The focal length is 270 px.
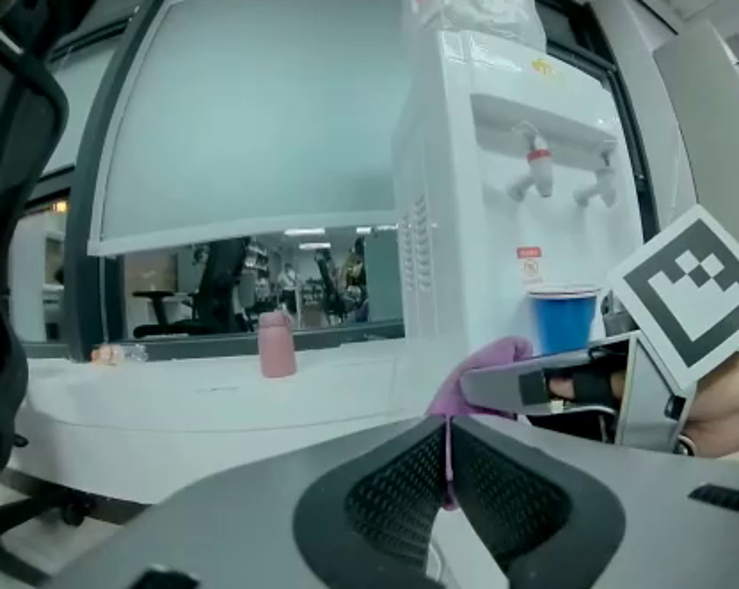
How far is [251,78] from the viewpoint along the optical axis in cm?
84.2

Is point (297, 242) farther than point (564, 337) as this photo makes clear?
Yes

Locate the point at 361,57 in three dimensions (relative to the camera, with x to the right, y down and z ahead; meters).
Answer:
(-0.087, -0.932, 0.870)

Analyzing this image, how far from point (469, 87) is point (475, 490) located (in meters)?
0.313

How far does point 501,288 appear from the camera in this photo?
0.247 metres

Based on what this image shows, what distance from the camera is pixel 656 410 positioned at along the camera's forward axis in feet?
0.214

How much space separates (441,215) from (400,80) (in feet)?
3.251

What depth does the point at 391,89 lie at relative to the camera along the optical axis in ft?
2.897

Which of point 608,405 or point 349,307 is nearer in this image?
point 608,405

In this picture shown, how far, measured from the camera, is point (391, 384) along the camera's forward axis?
21.14 inches

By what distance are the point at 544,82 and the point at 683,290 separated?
301 millimetres

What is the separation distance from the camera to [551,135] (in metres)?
0.248

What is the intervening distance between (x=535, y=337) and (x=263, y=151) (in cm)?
97.3

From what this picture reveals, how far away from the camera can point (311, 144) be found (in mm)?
869

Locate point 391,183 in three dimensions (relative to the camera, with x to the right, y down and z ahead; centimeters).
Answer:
(6.5, -38.5, 89.0)

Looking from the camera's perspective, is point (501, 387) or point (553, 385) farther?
point (501, 387)

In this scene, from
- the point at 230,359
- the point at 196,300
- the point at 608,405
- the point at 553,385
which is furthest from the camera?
the point at 196,300

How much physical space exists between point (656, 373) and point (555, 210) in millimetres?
254

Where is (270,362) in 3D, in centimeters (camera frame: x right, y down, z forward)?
(-20.9, 14.1, 56.5)

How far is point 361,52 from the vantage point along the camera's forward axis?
0.869 metres

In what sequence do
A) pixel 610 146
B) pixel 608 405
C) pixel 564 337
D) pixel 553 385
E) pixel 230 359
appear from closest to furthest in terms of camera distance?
pixel 608 405 < pixel 553 385 < pixel 564 337 < pixel 610 146 < pixel 230 359

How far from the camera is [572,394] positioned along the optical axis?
0.110 metres

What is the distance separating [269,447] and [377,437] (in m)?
0.547
